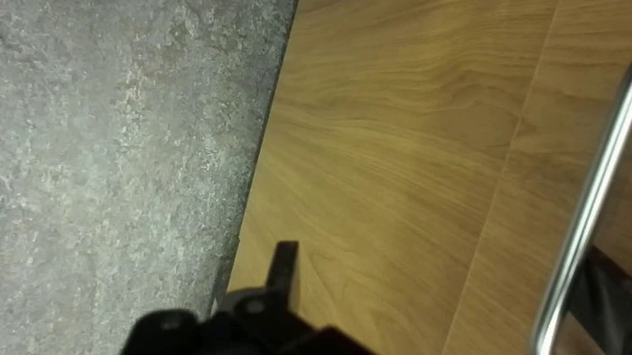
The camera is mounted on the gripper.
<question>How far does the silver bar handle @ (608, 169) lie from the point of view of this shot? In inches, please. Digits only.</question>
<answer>5.9</answer>
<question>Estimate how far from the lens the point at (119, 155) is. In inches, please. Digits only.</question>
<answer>31.1</answer>
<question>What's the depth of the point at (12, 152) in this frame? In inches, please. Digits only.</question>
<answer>29.0</answer>
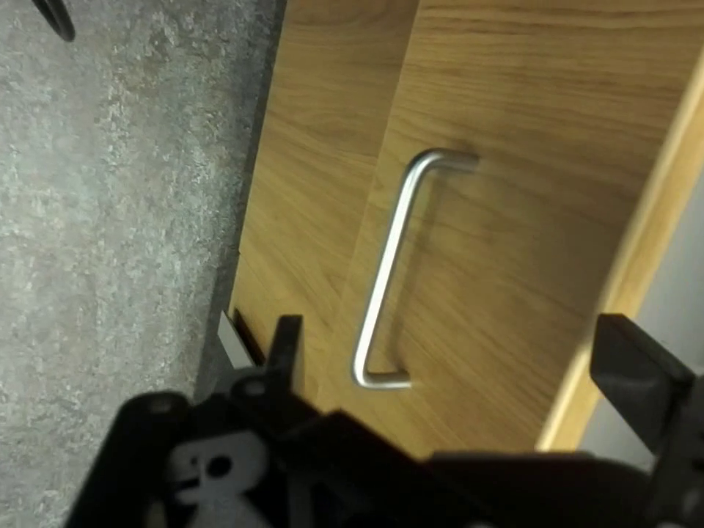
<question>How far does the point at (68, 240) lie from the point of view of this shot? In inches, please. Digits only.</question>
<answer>33.3</answer>
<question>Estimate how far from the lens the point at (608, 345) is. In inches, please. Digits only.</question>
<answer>6.0</answer>
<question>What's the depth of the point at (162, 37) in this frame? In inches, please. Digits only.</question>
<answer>31.7</answer>
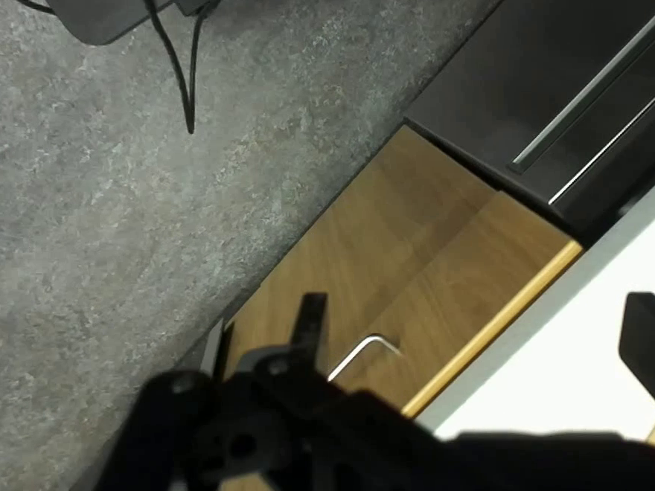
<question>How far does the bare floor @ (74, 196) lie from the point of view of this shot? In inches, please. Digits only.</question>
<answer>45.8</answer>
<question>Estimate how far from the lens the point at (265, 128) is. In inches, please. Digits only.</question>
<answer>45.3</answer>
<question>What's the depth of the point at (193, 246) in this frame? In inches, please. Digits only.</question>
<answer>48.5</answer>
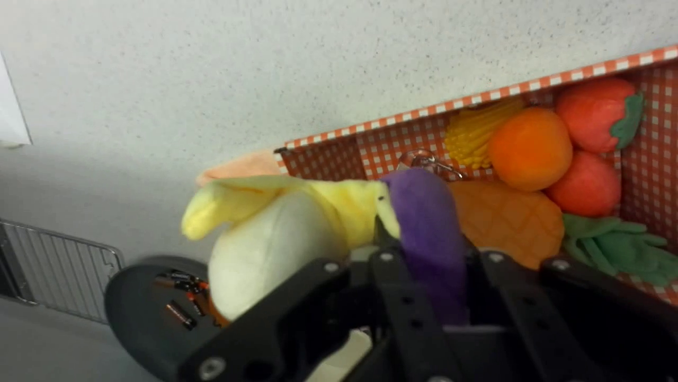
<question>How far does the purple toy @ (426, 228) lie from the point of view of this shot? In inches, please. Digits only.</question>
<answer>5.4</answer>
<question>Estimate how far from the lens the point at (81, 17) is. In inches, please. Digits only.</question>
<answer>15.0</answer>
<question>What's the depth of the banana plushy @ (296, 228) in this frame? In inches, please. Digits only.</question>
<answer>6.2</answer>
